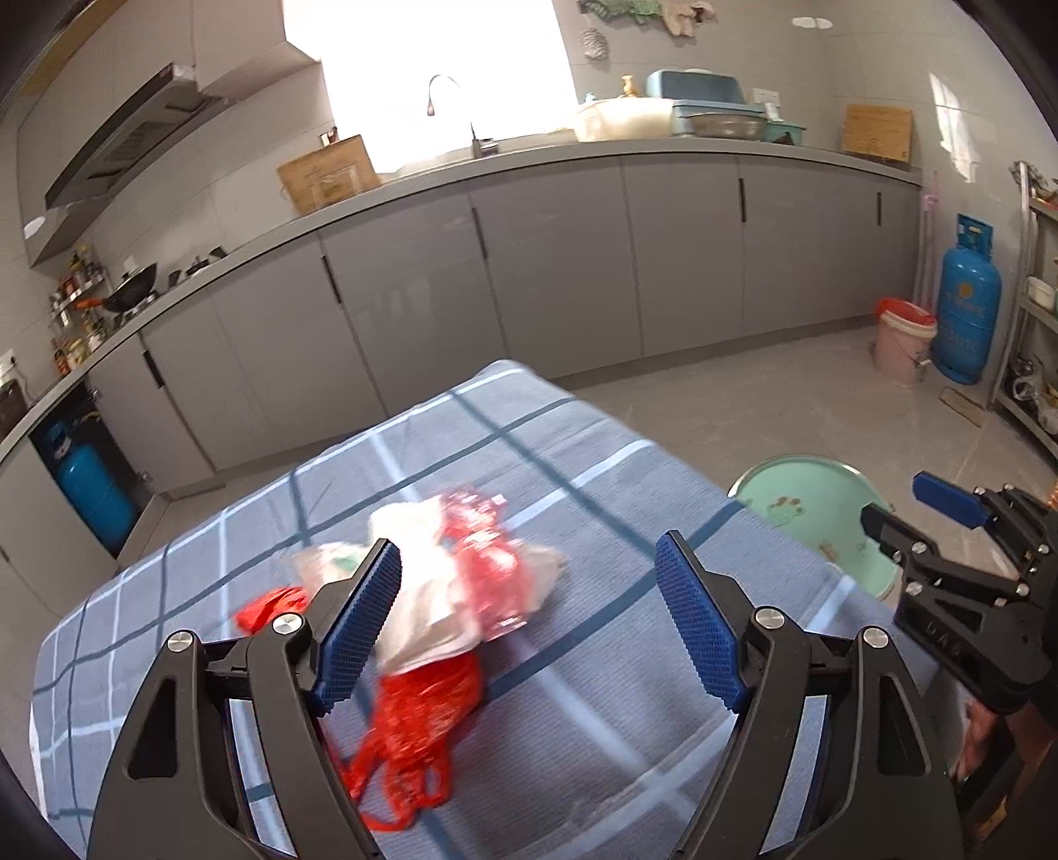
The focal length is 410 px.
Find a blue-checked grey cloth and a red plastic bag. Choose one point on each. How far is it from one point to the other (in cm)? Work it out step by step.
Blue-checked grey cloth: pixel (593, 745), depth ≈ 16.3 cm
Red plastic bag: pixel (497, 583), depth ≈ 18.0 cm
Difference across the image ≈ 10.2 cm
Depth difference = 18.0 - 16.3 = 1.7 cm
Distance = √(difference across the image² + depth difference²) = √(10.2² + 1.7²) = 10.3 cm
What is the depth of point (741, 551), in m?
0.236
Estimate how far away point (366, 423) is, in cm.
128.6
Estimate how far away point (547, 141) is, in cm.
129.9
